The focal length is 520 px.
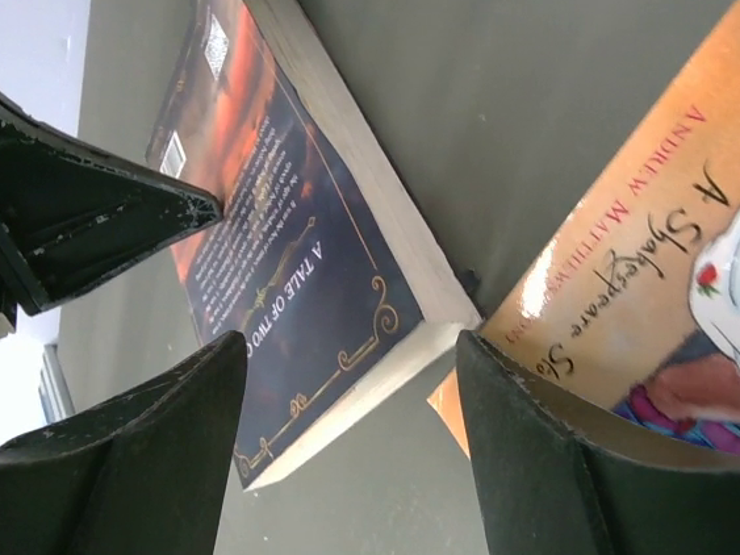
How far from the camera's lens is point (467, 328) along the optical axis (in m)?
0.15

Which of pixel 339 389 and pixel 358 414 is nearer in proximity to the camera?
pixel 339 389

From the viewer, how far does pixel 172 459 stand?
0.292ft

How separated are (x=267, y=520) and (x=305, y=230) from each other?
6.11 inches

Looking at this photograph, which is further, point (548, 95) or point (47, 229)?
point (47, 229)

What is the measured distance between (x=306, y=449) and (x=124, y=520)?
139 millimetres

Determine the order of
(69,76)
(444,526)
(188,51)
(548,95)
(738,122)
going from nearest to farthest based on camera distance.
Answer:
(738,122) → (548,95) → (444,526) → (188,51) → (69,76)

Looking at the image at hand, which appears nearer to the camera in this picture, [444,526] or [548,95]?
[548,95]

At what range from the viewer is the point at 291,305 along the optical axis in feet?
0.62

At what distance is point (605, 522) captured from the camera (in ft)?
0.20

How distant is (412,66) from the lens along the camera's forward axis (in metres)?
0.17

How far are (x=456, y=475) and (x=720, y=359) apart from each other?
8.6cm

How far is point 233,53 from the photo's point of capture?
0.723ft

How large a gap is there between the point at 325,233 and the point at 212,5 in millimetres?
136

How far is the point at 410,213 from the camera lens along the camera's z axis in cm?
16.6

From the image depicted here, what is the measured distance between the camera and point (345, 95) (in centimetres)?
19.3

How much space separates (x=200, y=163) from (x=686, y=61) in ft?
0.68

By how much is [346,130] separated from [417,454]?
0.373ft

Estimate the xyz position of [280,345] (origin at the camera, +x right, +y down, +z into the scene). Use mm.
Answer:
(-34, 26, 197)

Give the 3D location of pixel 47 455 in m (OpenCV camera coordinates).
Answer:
(-0.040, 0.022, 0.062)

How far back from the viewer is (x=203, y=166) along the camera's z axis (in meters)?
0.25

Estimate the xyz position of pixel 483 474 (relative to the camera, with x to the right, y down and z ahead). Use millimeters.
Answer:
(26, 45, 119)

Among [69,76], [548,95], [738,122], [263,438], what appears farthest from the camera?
[69,76]
